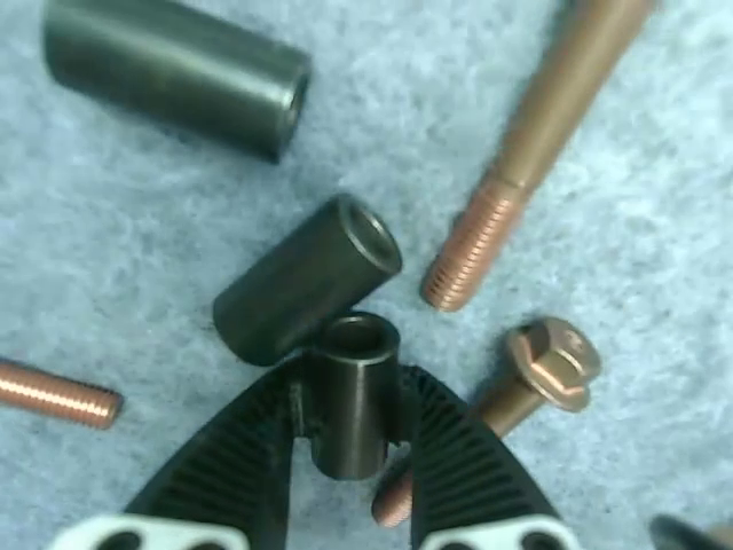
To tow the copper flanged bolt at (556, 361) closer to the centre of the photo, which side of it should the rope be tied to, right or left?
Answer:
left
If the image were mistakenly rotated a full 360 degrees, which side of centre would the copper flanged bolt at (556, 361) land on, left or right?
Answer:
right
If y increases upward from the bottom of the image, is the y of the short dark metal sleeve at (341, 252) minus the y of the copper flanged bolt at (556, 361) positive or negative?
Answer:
positive
